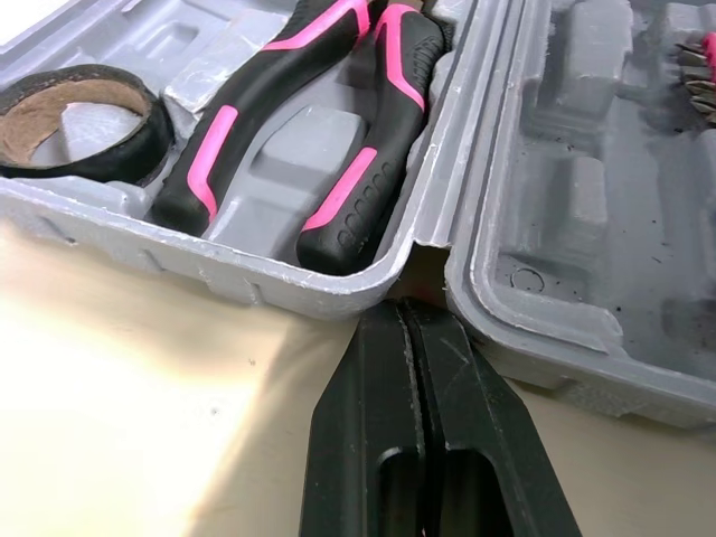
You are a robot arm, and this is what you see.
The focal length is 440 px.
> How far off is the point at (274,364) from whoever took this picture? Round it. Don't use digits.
nine centimetres
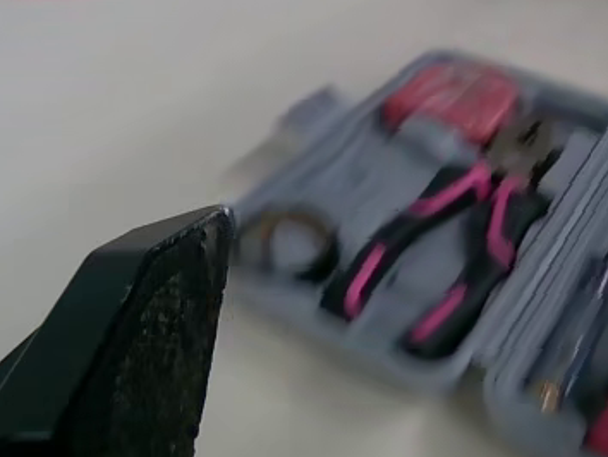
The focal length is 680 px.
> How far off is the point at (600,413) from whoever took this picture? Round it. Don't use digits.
twenty-one centimetres
